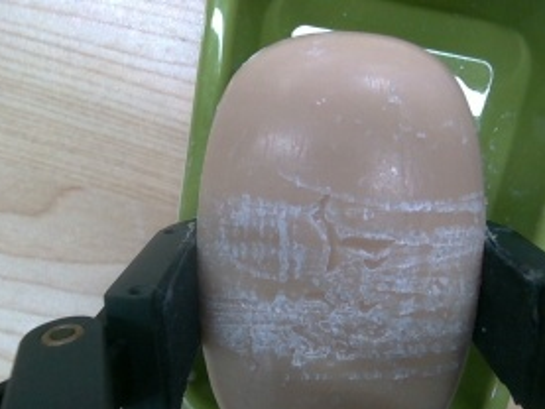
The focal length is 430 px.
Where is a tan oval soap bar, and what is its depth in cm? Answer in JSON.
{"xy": [341, 201], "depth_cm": 6.8}
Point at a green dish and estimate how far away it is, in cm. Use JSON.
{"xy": [528, 52], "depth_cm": 11.1}
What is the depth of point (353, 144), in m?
0.068
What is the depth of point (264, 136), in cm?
7.0
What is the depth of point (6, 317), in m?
0.147
